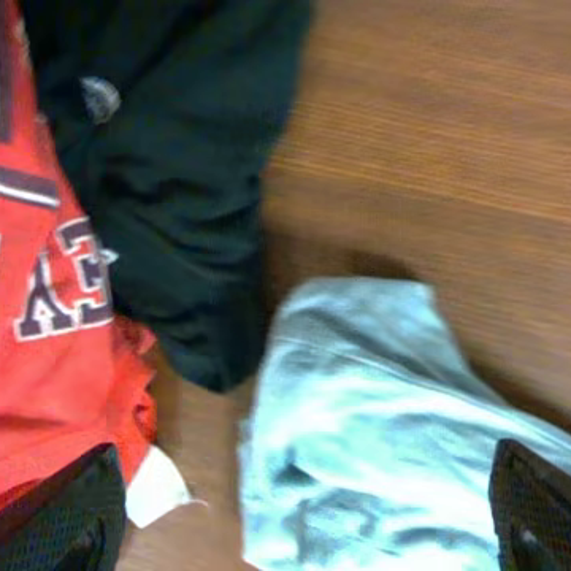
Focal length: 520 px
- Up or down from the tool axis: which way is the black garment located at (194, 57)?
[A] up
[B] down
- [A]
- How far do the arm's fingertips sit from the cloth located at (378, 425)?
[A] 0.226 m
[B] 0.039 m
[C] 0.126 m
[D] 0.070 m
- [C]
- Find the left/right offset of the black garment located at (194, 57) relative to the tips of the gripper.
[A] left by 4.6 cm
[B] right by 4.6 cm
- [A]
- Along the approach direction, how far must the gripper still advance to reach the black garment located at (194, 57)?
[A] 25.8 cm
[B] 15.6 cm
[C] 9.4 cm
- [B]
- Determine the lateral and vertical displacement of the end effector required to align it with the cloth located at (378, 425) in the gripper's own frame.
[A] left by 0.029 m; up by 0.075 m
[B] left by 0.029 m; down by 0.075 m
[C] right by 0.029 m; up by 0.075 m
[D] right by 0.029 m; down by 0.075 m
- [D]
